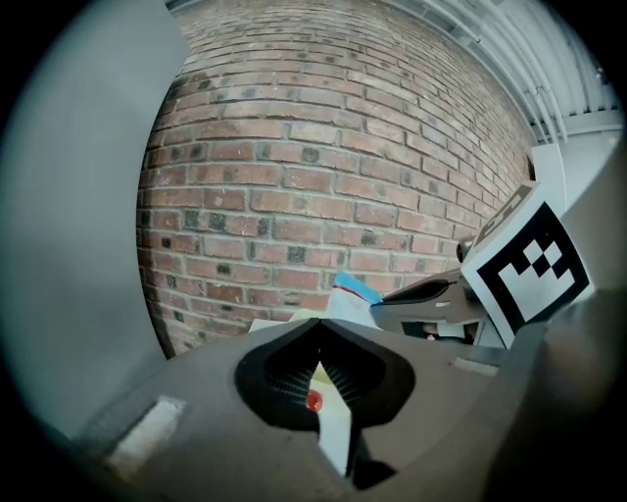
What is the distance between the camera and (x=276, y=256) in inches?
12.97

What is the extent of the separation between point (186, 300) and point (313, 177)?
467mm

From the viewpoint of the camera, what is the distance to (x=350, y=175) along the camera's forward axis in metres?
0.315

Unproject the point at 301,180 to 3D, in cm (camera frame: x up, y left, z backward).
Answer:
(14.8, 3.2, -30.6)

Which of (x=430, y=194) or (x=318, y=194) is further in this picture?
(x=430, y=194)

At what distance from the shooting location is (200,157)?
0.266m

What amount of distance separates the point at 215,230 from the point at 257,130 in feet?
0.824

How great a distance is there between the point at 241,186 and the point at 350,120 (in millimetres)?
305

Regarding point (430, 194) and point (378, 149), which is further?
point (430, 194)

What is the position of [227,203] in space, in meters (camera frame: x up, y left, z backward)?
(0.101, 0.198, -0.296)

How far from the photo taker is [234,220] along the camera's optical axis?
304 mm

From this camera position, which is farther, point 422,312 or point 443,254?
point 443,254

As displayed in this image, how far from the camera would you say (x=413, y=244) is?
0.363m

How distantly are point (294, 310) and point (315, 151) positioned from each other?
0.385m

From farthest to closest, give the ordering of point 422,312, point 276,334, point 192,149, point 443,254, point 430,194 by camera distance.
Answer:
point 443,254
point 430,194
point 192,149
point 422,312
point 276,334

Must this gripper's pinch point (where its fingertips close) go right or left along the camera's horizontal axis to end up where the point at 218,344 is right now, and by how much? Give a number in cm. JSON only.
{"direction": "left", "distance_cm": 5.6}

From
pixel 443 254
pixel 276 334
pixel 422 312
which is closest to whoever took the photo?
pixel 276 334

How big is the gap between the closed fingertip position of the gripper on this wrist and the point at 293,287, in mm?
249

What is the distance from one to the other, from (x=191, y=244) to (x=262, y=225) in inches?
7.53

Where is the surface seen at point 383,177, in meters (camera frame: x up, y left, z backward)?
(0.172, -0.165, -0.323)

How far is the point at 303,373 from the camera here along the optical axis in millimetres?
75

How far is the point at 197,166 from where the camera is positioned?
0.269 meters

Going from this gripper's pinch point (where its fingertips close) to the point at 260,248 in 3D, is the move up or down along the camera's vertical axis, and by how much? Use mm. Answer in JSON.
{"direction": "up", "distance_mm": 53}

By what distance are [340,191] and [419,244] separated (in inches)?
10.54

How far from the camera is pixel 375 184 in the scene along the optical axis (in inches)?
12.78

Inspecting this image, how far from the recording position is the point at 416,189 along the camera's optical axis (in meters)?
0.338

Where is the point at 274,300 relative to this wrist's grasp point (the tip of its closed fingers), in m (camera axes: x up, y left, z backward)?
(-0.076, 0.110, -0.238)
